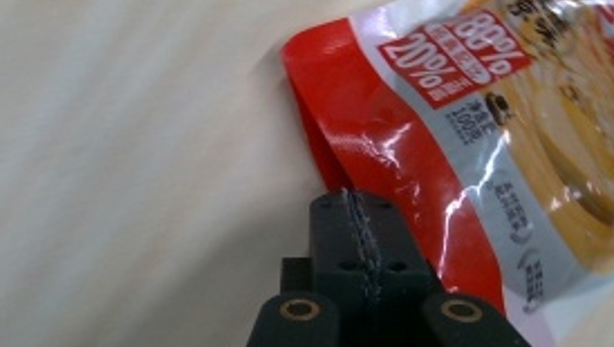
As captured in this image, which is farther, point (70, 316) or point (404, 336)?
point (70, 316)

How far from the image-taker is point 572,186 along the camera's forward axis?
12.3 cm

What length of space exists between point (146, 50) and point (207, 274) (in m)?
0.055

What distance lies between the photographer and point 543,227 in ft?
0.393

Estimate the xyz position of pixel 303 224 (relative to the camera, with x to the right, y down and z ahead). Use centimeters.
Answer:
(-0.1, 1.3, 11.8)

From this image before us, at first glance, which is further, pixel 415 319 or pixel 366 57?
pixel 366 57

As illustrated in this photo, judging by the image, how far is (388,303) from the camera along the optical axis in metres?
0.074

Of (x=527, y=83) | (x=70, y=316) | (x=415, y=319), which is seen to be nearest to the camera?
(x=415, y=319)

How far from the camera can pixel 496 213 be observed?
10.2cm

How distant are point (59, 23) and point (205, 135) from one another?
0.139 ft

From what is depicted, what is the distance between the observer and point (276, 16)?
12.7 centimetres

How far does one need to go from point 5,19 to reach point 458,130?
10.8 cm

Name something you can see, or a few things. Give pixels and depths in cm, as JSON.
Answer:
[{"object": "spouted pouch", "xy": [572, 124], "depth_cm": 12.5}]

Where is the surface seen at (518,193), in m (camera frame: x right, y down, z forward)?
(0.051, 0.005, 0.118)

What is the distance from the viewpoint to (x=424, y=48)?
0.127 meters

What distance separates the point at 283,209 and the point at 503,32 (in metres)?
0.074

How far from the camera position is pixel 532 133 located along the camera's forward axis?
12.2 cm

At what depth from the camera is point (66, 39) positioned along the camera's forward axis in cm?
11.5
